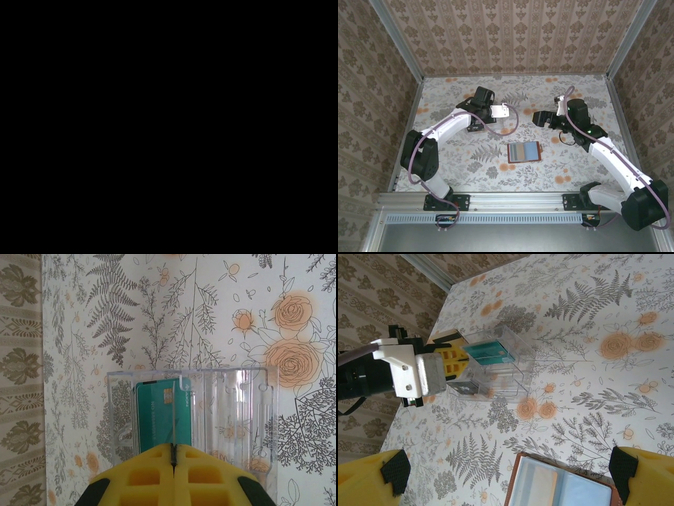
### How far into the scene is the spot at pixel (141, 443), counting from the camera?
Roughly 13.6 cm.

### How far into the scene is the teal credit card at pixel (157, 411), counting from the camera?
Roughly 14.3 cm.

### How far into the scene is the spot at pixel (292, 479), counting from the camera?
Roughly 17.7 cm.

